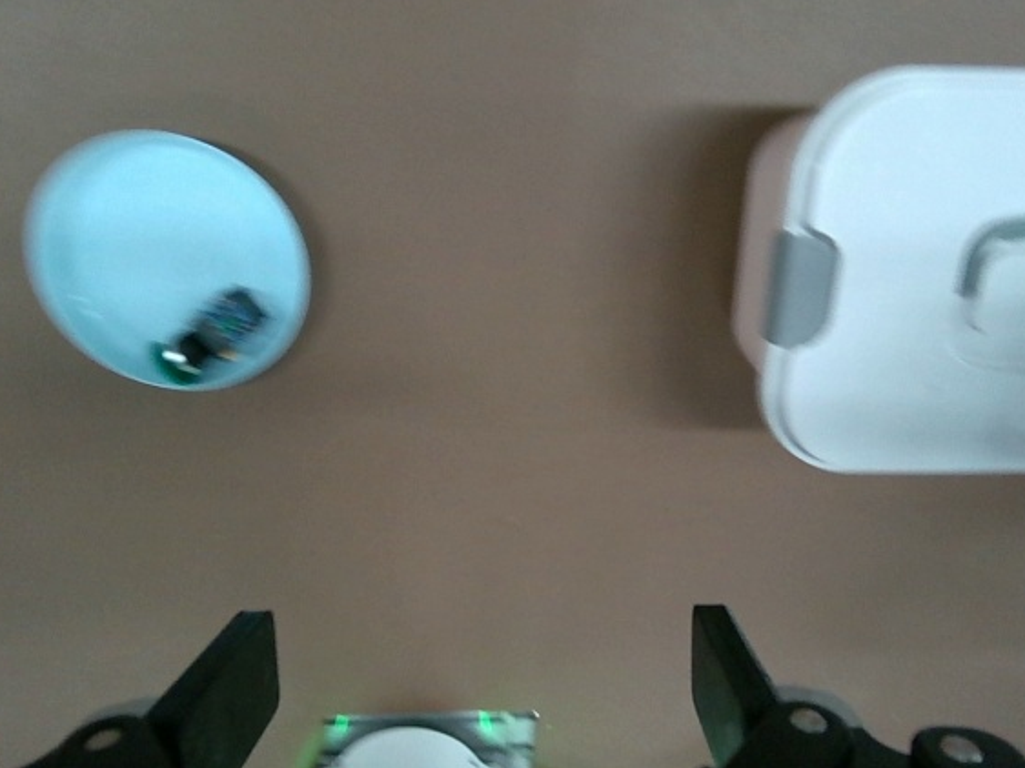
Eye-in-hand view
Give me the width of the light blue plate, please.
20.5 cm.

